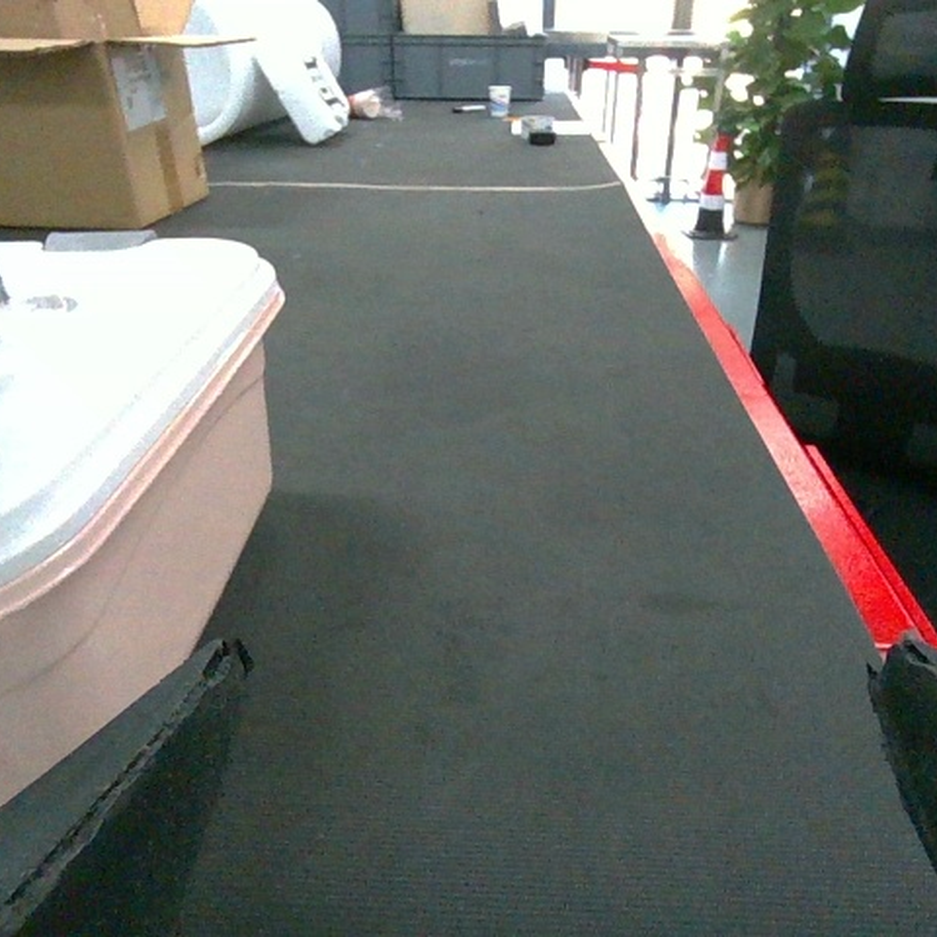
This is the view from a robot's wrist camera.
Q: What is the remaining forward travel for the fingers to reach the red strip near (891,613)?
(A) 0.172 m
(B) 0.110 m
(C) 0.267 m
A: (C) 0.267 m
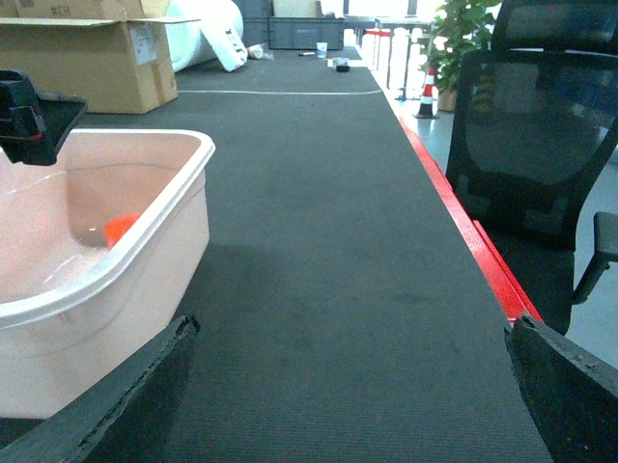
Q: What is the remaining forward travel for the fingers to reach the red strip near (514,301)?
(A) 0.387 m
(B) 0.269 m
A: (B) 0.269 m
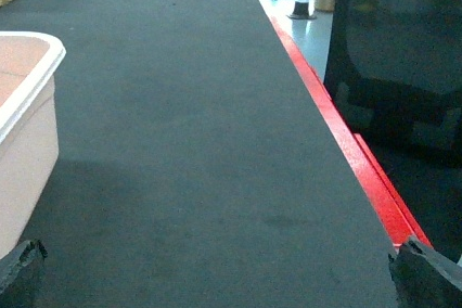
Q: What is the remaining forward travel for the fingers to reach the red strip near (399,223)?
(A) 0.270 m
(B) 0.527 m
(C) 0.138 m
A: (A) 0.270 m
